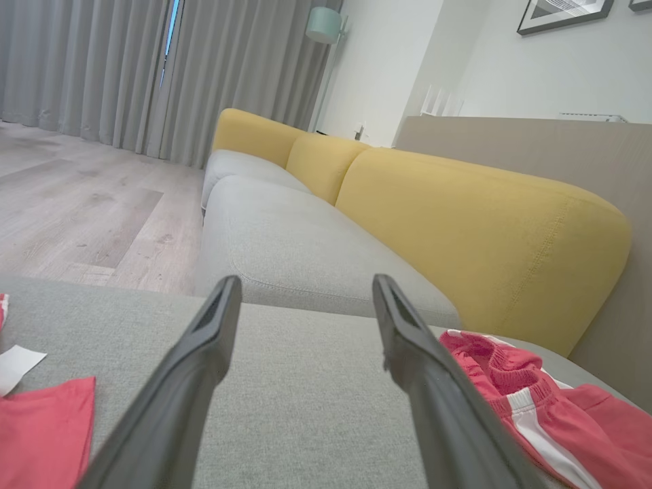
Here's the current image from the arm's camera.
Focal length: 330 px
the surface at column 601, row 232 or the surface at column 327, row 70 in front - the surface at column 601, row 232
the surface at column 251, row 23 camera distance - 3.1 m
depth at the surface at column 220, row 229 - 0.8 m
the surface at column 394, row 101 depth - 2.0 m
